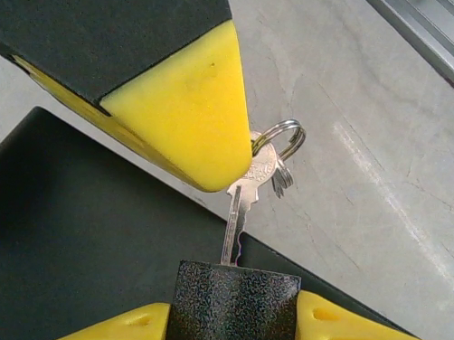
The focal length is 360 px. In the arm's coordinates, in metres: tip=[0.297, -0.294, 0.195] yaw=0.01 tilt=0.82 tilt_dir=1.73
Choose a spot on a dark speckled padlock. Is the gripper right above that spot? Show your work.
Dark speckled padlock: at (232, 330)
Where the gripper would land: (230, 320)
Gap right in the image ~ 0.002 m
Gap up in the image ~ -0.002 m
Image right, in the arm's axes = (cos(yaw), sin(yaw)) = (cos(0.01), sin(0.01)) = (1.000, 0.010)
Image up, in the arm's axes = (-sin(yaw), cos(yaw)) = (-0.010, 1.000)
Move = gap right * image right + gap up * image up = 0.002 * (1.000, 0.010) + (-0.002) * (-0.010, 1.000) = (0.002, -0.002) m
Target = tip + move = (0.297, -0.294) + (0.002, -0.002) = (0.299, -0.296) m
Distance to move = sqrt(0.002**2 + (-0.002)**2) = 0.003 m
Lined up (within 0.02 m)? 0.003 < 0.02, so yes
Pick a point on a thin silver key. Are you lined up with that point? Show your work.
Thin silver key: at (234, 226)
Where the gripper would land: (230, 320)
Gap right in the image ~ 0.001 m
Gap up in the image ~ 0.026 m
Image right, in the arm's axes = (cos(yaw), sin(yaw)) = (cos(0.01), sin(0.01)) = (1.000, 0.010)
Image up, in the arm's axes = (-sin(yaw), cos(yaw)) = (-0.010, 1.000)
Move = gap right * image right + gap up * image up = 0.001 * (1.000, 0.010) + 0.026 * (-0.010, 1.000) = (0.001, 0.026) m
Target = tip + move = (0.297, -0.294) + (0.001, 0.026) = (0.298, -0.268) m
Distance to move = sqrt(0.001**2 + 0.026**2) = 0.026 m
Lined up (within 0.02 m)? 0.026 >= 0.02, so no
